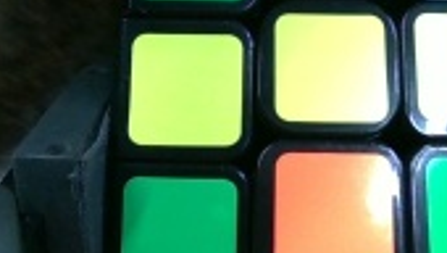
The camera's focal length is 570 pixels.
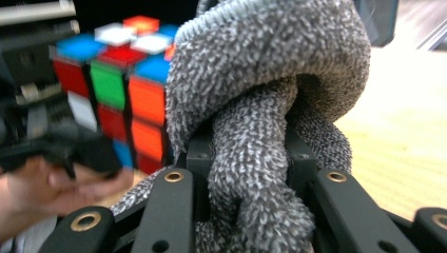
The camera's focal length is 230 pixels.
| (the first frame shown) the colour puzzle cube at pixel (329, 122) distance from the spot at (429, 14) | 2cm |
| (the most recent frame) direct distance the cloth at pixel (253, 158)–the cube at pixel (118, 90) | 8cm |
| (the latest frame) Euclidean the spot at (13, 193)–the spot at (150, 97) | 18cm |
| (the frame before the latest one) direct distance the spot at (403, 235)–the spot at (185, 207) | 3cm |
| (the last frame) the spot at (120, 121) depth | 12cm |
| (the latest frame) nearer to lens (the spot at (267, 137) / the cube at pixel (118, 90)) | The spot at (267, 137) |
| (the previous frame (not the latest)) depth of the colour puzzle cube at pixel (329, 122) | 8cm |
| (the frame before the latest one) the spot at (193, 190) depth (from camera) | 8cm |
